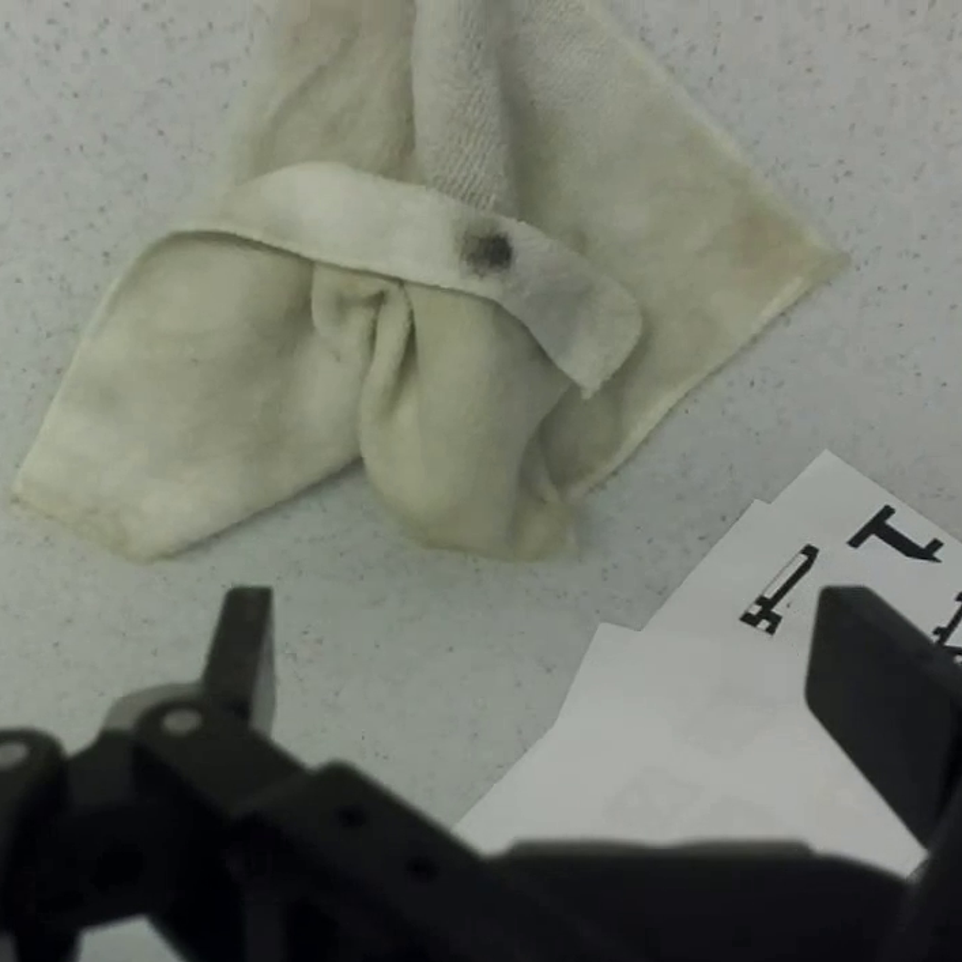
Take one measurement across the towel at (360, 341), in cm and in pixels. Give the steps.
Real size ≈ 22.7 cm
Opposite edges: (153, 558), (641, 48)
Size in pixels = sqrt((641 - 153)^2 + (558 - 48)^2) = 706 px
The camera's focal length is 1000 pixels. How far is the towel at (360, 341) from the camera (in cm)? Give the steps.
Depth = focal length * real size / size in pixels = 1000 * 22.7 / 706 = 32.2 cm
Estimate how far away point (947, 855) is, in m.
0.086
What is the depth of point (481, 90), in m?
0.287
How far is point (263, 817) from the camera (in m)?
0.092
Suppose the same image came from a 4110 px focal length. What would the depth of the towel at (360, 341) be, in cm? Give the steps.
Depth = focal length * real size / size in pixels = 4110 * 22.7 / 706 = 132.1 cm
